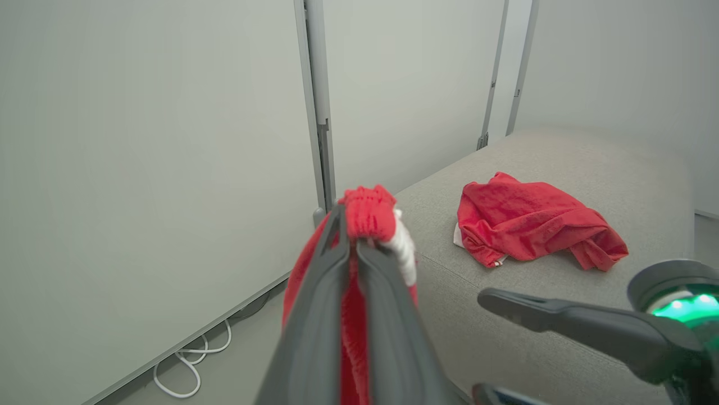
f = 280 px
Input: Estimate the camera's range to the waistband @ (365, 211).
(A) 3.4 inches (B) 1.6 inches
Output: (A) 3.4 inches
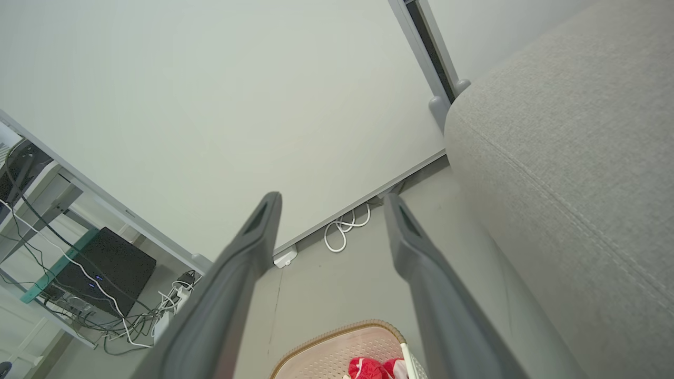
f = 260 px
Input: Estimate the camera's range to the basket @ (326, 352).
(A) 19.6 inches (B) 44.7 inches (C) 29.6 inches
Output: (A) 19.6 inches
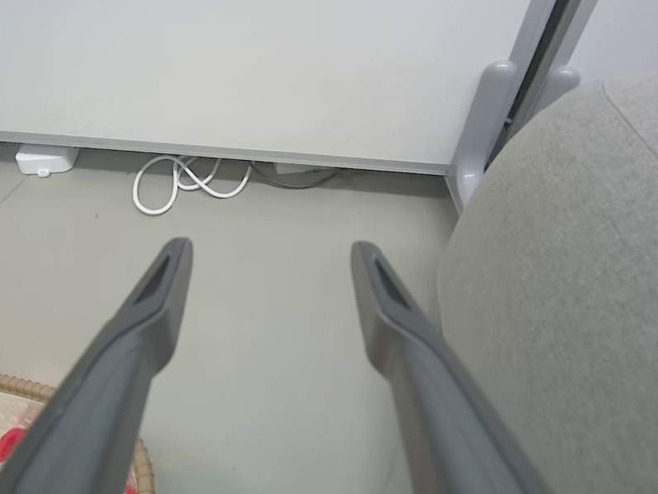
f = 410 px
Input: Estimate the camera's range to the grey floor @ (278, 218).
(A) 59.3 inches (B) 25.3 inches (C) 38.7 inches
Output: (B) 25.3 inches
